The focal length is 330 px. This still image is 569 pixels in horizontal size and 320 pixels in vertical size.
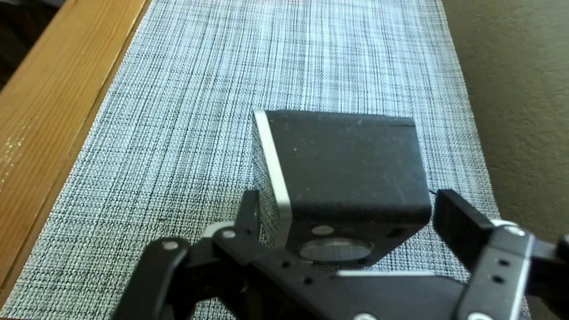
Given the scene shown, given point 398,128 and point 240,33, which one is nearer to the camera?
point 398,128

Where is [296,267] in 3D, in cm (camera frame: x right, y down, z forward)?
(0.3, 2.9, 9.1)

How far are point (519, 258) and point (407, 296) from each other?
3.7cm

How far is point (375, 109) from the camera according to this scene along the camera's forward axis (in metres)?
0.294

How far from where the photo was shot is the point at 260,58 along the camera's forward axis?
31.6cm

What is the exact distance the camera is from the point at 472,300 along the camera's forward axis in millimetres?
75

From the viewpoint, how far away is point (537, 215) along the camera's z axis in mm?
263

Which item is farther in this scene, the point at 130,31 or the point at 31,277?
the point at 130,31

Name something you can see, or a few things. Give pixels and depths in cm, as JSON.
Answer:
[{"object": "woven mat", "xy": [191, 111], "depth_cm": 27.7}]

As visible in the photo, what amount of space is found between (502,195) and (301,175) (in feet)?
0.778

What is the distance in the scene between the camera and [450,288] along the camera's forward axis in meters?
0.091

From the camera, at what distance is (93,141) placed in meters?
0.254

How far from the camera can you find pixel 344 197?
0.467 ft

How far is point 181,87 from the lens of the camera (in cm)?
28.9

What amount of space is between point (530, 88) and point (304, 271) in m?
0.346

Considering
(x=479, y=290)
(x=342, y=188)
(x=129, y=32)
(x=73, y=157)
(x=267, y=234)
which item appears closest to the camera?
(x=479, y=290)

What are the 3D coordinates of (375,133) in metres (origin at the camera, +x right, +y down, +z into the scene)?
(0.044, -0.014, 0.160)

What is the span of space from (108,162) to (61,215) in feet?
0.156
